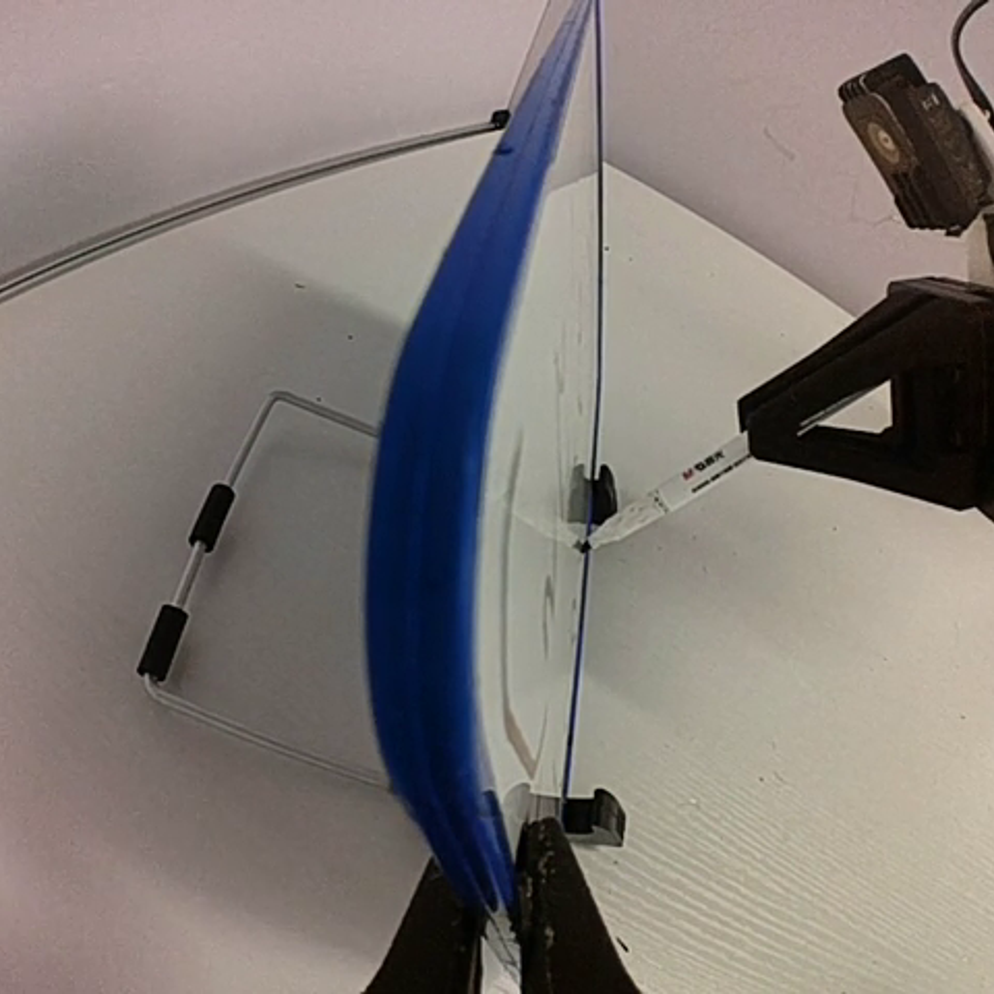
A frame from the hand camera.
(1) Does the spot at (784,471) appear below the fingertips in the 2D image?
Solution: No.
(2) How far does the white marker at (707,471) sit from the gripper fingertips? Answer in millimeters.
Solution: 154 millimeters.
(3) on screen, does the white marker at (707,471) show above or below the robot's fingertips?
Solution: Above.
